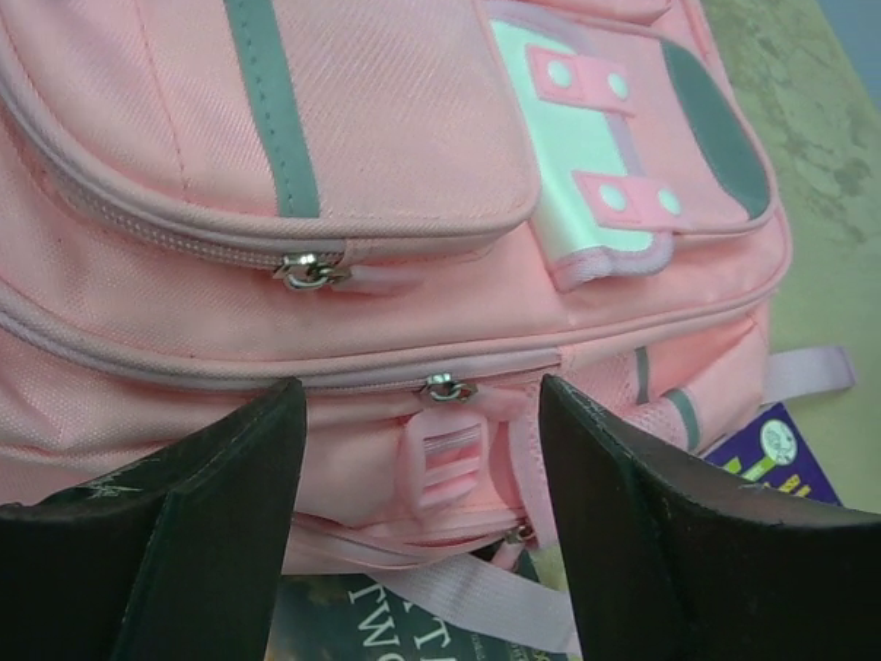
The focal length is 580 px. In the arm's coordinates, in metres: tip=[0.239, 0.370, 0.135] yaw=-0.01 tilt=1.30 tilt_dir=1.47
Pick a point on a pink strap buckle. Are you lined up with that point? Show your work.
Pink strap buckle: at (445, 442)
Where the gripper would land, going straight down: (394, 411)
Gap right in the image: about 0.021 m
Gap up in the image: about -0.005 m
Image right, in the arm's axes = (cos(yaw), sin(yaw)) = (cos(-0.01), sin(-0.01)) = (1.000, -0.010)
Image up, in the arm's axes = (-sin(yaw), cos(yaw)) = (0.010, 1.000)
Move = gap right * image right + gap up * image up = 0.021 * (1.000, -0.010) + (-0.005) * (0.010, 1.000) = (0.021, -0.005) m
Goal = tip + move = (0.239, 0.370) + (0.021, -0.005) = (0.260, 0.365) m
Distance to move = sqrt(0.021^2 + (-0.005)^2) = 0.022 m
Lined up (within 0.02 m)? 0.022 >= 0.02, so no
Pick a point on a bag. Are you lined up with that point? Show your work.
Bag: at (241, 175)
Where the gripper would land, going straight down: (394, 411)
Gap right in the image: about -0.050 m
Gap up in the image: about 0.034 m
Image right, in the arm's axes = (cos(yaw), sin(yaw)) = (cos(-0.01), sin(-0.01)) = (1.000, -0.010)
Image up, in the arm's axes = (-sin(yaw), cos(yaw)) = (0.010, 1.000)
Move = gap right * image right + gap up * image up = -0.050 * (1.000, -0.010) + 0.034 * (0.010, 1.000) = (-0.050, 0.035) m
Goal = tip + move = (0.239, 0.370) + (-0.050, 0.035) = (0.189, 0.405) m
Distance to move = sqrt((-0.050)^2 + 0.035^2) = 0.061 m
Lined up (within 0.02 m)? 0.061 >= 0.02, so no
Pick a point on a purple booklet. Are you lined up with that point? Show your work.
Purple booklet: at (769, 453)
Where the gripper would land, going straight down: (394, 411)
Gap right in the image: about 0.220 m
Gap up in the image: about 0.012 m, after correcting for the viewing angle (in raw pixels, the point is below the landing spot)
Image right, in the arm's axes = (cos(yaw), sin(yaw)) = (cos(-0.01), sin(-0.01)) = (1.000, -0.010)
Image up, in the arm's axes = (-sin(yaw), cos(yaw)) = (0.010, 1.000)
Move = gap right * image right + gap up * image up = 0.220 * (1.000, -0.010) + 0.012 * (0.010, 1.000) = (0.220, 0.010) m
Goal = tip + move = (0.239, 0.370) + (0.220, 0.010) = (0.459, 0.380) m
Distance to move = sqrt(0.220^2 + 0.010^2) = 0.220 m
Lined up (within 0.02 m)? 0.220 >= 0.02, so no
